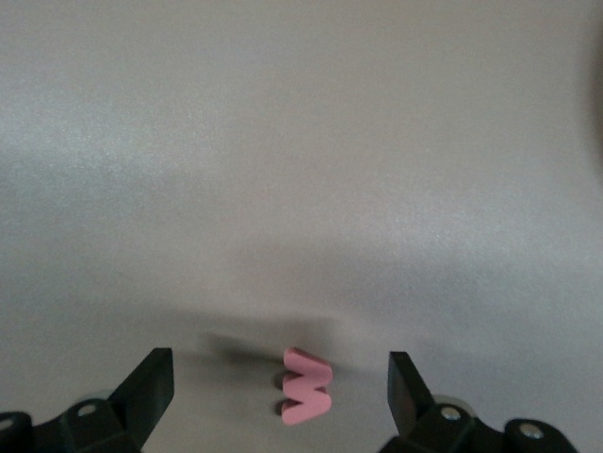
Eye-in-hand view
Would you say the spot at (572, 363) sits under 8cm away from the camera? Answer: no
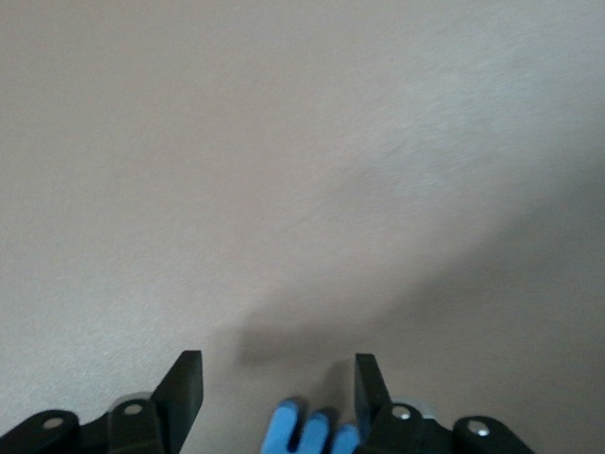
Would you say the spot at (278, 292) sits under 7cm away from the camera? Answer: no
